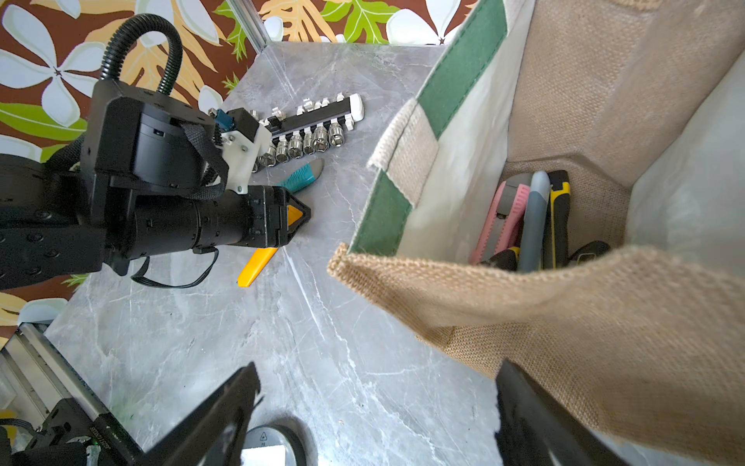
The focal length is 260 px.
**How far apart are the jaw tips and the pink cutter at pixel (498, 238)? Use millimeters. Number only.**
241

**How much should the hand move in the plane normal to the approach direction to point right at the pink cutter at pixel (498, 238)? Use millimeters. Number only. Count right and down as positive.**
(137, 46)

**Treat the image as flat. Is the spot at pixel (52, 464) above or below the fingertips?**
below

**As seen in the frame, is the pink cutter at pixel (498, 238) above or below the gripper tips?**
above

